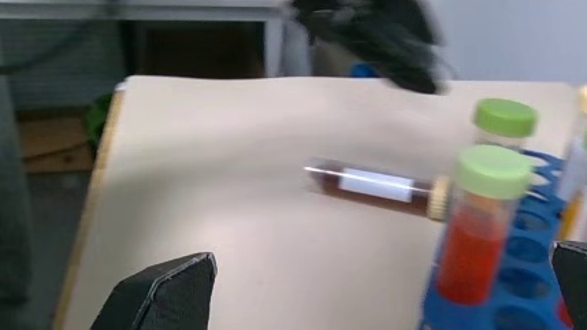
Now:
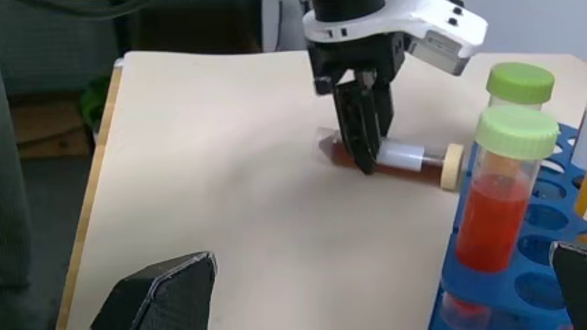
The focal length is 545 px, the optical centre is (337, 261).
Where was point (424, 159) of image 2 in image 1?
[413, 189]
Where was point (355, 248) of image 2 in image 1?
[343, 275]
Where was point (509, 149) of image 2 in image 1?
[484, 189]
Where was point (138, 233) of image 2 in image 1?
[134, 257]
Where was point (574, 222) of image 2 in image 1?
hidden
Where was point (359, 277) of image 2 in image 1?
[346, 304]
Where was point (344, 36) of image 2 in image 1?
moved
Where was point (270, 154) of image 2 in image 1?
[265, 180]
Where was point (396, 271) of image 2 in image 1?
[382, 299]
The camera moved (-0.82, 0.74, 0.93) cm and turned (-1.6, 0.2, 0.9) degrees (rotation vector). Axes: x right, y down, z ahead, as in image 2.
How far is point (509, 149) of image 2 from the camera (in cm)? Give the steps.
Match in image 1: (484, 189)
Lens distortion: small
Without the rotation = (484, 189) rotated by (1.6, -0.2, -0.9) degrees = (481, 171)
Disparity in x = 481 - 509 = -28 px
Pixels from centre = 481 - 337 = 144 px
Depth = (focal length * move right - pixels from centre * move ahead) / disparity = (545 * (-0.82) - 144 * 0.93) / (-28) = (-446.9 - 133.92) / (-28) = -580.82 / (-28) = 20.7 cm
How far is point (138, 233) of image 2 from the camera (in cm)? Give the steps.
Match in image 1: (134, 257)
Lens distortion: small
Without the rotation = (134, 257) rotated by (1.6, -0.2, -0.9) degrees = (132, 245)
Disparity in y = 245 - 233 = 12 px
Pixels from centre = 245 - 261 = -16 px
Depth = (focal length * move down - pixels from centre * move ahead) / disparity = (545 * 0.74 - (-16) * 0.93) / 12 = (403.3 - (-14.88)) / 12 = 418.18 / 12 = 34.8 cm
